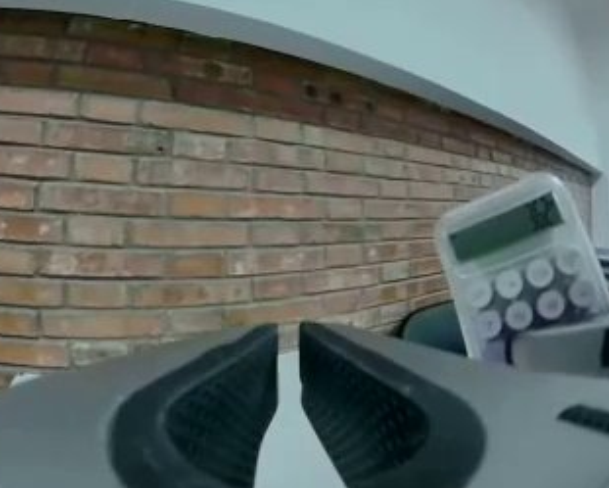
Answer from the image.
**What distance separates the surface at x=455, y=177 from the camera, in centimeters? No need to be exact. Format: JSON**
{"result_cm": 95}

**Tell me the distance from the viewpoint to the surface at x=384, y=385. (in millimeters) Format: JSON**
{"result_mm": 77}

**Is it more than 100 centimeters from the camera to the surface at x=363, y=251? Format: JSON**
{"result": false}

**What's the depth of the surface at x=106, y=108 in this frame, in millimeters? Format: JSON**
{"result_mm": 440}

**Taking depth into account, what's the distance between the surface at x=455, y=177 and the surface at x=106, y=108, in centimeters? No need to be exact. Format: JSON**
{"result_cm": 102}

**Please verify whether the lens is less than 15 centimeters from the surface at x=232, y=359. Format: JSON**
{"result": true}

